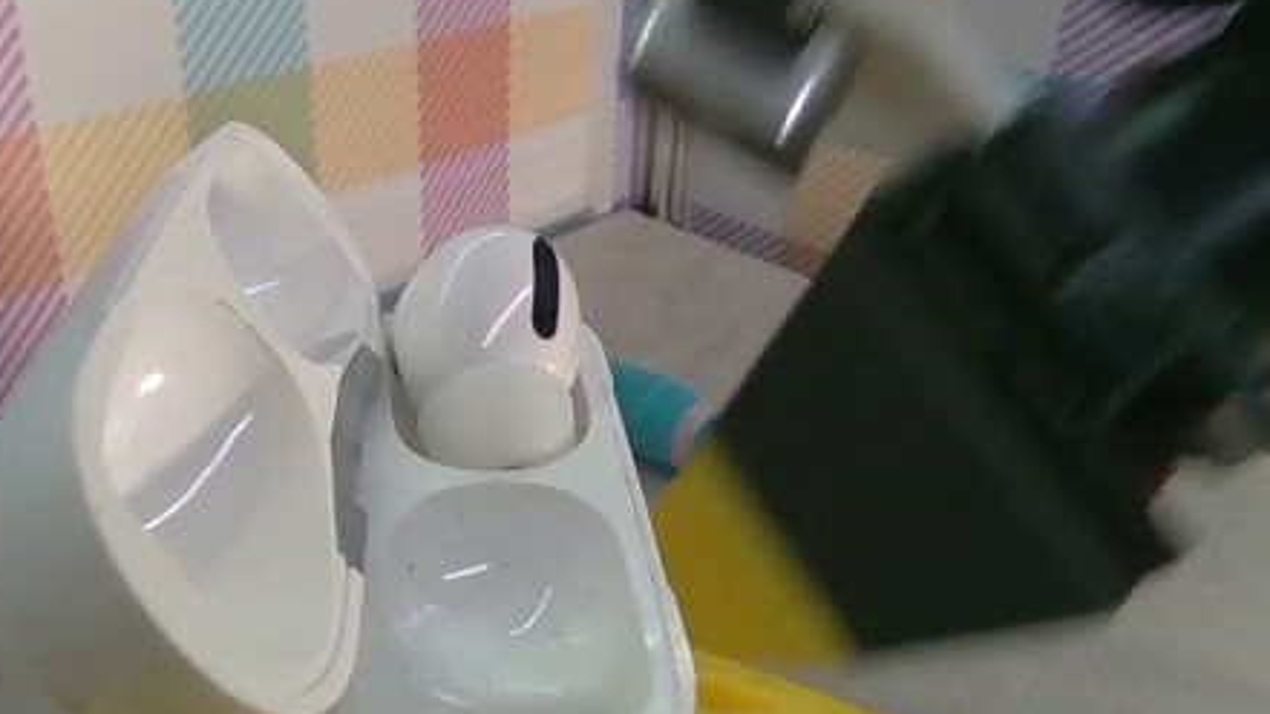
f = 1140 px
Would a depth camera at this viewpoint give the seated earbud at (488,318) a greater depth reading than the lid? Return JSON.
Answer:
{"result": "yes"}
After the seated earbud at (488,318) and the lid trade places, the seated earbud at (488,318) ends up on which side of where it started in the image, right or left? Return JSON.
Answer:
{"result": "left"}
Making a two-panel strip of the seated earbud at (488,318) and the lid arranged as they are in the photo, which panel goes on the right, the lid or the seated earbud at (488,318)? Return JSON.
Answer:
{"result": "the seated earbud"}
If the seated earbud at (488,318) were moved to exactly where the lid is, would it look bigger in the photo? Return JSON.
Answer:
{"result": "yes"}
